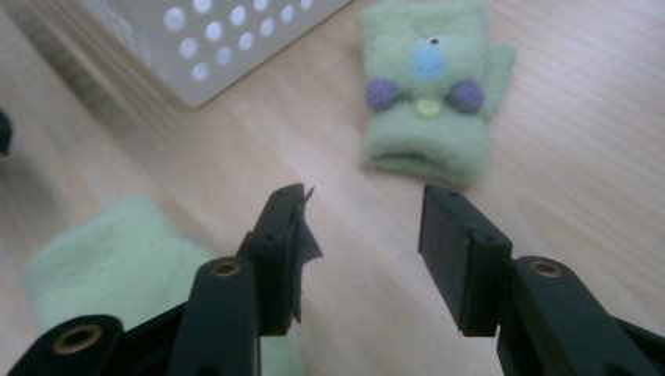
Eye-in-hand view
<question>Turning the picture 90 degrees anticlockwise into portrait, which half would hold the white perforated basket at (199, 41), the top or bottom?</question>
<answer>Bottom</answer>
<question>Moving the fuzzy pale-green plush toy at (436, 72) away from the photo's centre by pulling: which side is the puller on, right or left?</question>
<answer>Right</answer>
